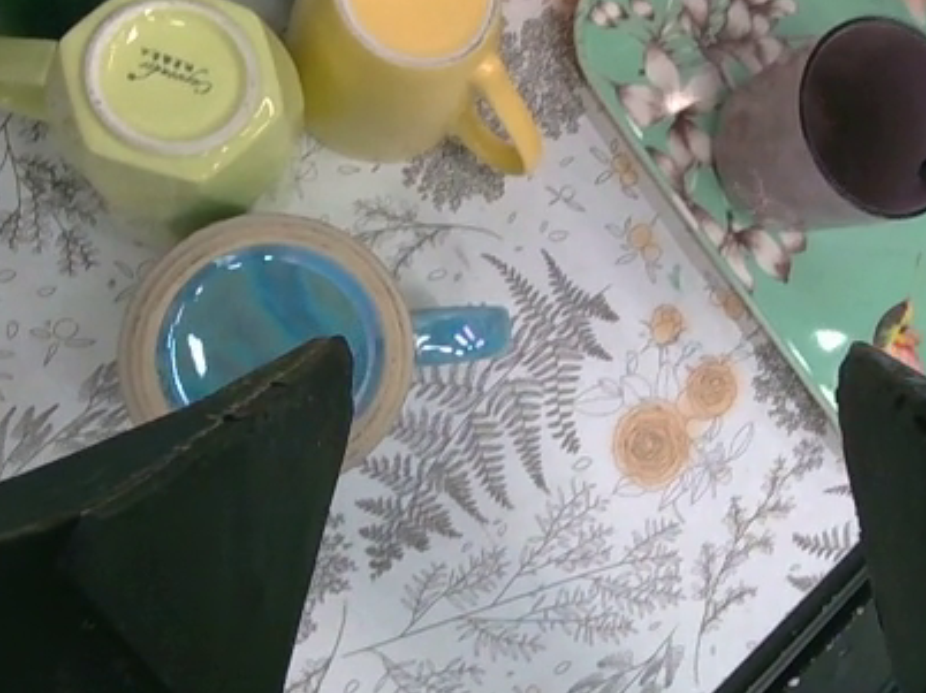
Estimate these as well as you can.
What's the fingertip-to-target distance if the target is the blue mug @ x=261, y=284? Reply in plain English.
The fingertips are 151 mm from the blue mug @ x=261, y=284.
